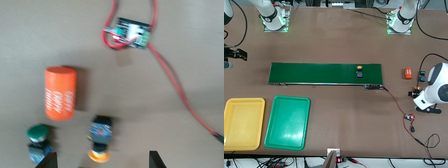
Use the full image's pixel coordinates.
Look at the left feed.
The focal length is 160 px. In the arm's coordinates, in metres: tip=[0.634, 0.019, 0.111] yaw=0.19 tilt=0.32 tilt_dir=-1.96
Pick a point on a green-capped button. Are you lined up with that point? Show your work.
Green-capped button: pixel (38, 140)
Where the gripper would land: (120, 107)
Offset right in the picture ≈ -0.155 m
Offset up in the picture ≈ -0.067 m
Picture right, in the arm's axes = (cos(yaw), sin(yaw)) = (cos(0.19), sin(0.19)) = (0.982, 0.189)
Picture up, in the arm's axes = (-sin(yaw), cos(yaw)) = (-0.189, 0.982)
Move = offset right × picture right + offset up × picture up = -0.155 × (0.982, 0.189) + (-0.067) × (-0.189, 0.982) = (-0.140, -0.095) m
Goal = tip + move = (0.634, 0.019) + (-0.140, -0.095) = (0.494, -0.076) m
Length of the move = √((-0.140)² + (-0.095)²) = 0.169 m
Lined up (within 0.02 m)? 0.169 ≥ 0.02, so no
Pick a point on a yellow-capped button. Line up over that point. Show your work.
Yellow-capped button: pixel (100, 140)
Where the gripper would land: (120, 107)
Offset right in the picture ≈ -0.032 m
Offset up in the picture ≈ -0.053 m
Picture right, in the arm's axes = (cos(yaw), sin(yaw)) = (cos(0.19), sin(0.19)) = (0.982, 0.189)
Picture up, in the arm's axes = (-sin(yaw), cos(yaw)) = (-0.189, 0.982)
Move = offset right × picture right + offset up × picture up = -0.032 × (0.982, 0.189) + (-0.053) × (-0.189, 0.982) = (-0.021, -0.058) m
Goal = tip + move = (0.634, 0.019) + (-0.021, -0.058) = (0.613, -0.039) m
Length of the move = √((-0.021)² + (-0.058)²) = 0.062 m
Lined up to begin with (within 0.02 m)? 0.062 ≥ 0.02, so no
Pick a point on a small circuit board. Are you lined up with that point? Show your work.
Small circuit board: pixel (130, 33)
Where the gripper would land: (120, 107)
Offset right in the picture ≈ 0.017 m
Offset up in the picture ≈ 0.122 m
Picture right, in the arm's axes = (cos(yaw), sin(yaw)) = (cos(0.19), sin(0.19)) = (0.982, 0.189)
Picture up, in the arm's axes = (-sin(yaw), cos(yaw)) = (-0.189, 0.982)
Move = offset right × picture right + offset up × picture up = 0.017 × (0.982, 0.189) + 0.122 × (-0.189, 0.982) = (-0.006, 0.123) m
Goal = tip + move = (0.634, 0.019) + (-0.006, 0.123) = (0.628, 0.142) m
Length of the move = √((-0.006)² + 0.123²) = 0.123 m
Lined up (within 0.02 m)? 0.123 ≥ 0.02, so no
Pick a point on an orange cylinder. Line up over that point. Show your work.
Orange cylinder: pixel (60, 98)
Where the gripper would land: (120, 107)
Offset right in the picture ≈ -0.088 m
Offset up in the picture ≈ 0.028 m
Picture right, in the arm's axes = (cos(yaw), sin(yaw)) = (cos(0.19), sin(0.19)) = (0.982, 0.189)
Picture up, in the arm's axes = (-sin(yaw), cos(yaw)) = (-0.189, 0.982)
Move = offset right × picture right + offset up × picture up = -0.088 × (0.982, 0.189) + 0.028 × (-0.189, 0.982) = (-0.092, 0.011) m
Goal = tip + move = (0.634, 0.019) + (-0.092, 0.011) = (0.542, 0.030) m
Length of the move = √((-0.092)² + 0.011²) = 0.093 m
Lined up to begin with (within 0.02 m)? 0.093 ≥ 0.02, so no
